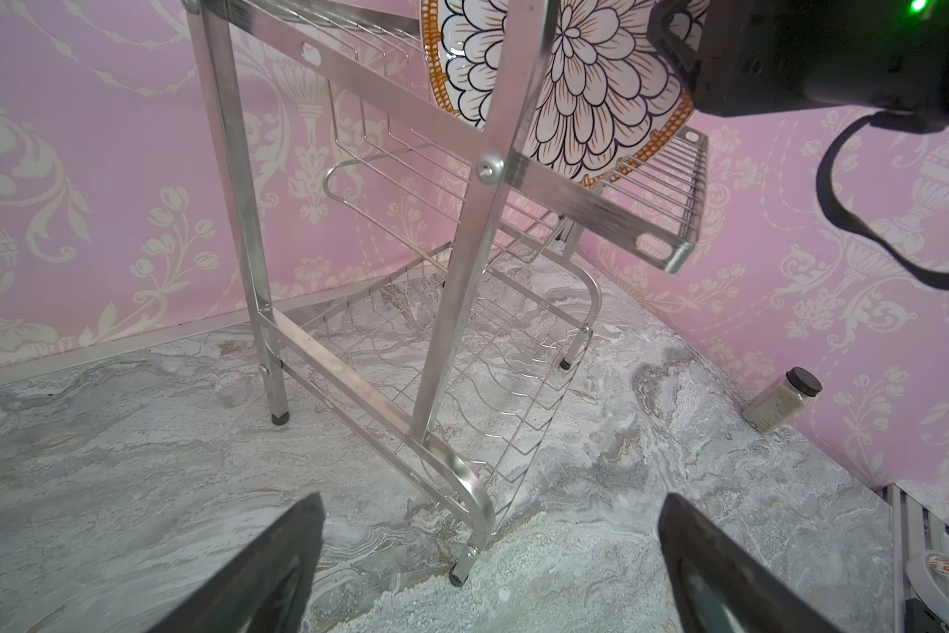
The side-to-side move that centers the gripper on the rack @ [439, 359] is 2.4 centimetres left.
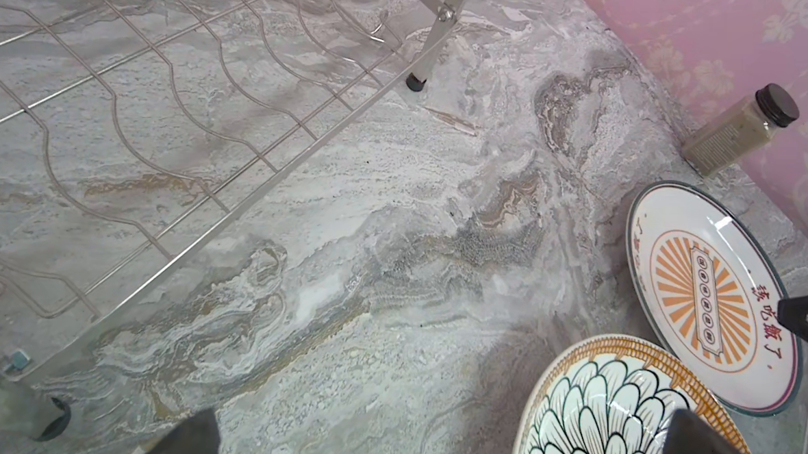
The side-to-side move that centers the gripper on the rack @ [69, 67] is 22.9 centimetres left.
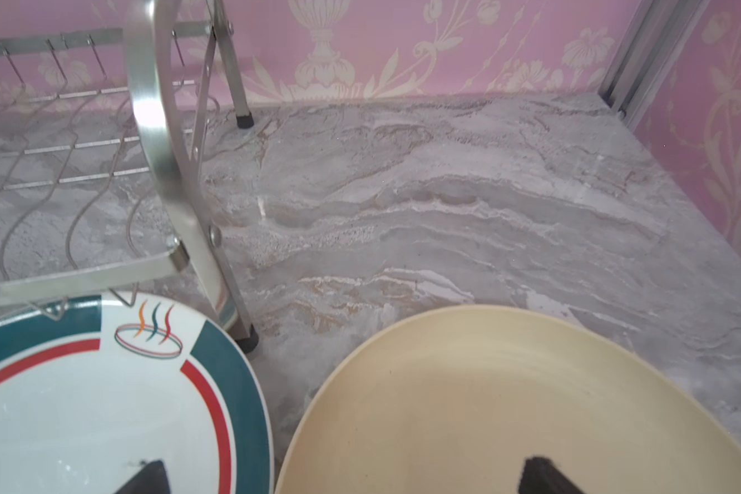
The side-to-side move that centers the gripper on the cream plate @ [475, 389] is 7.4 centimetres right.
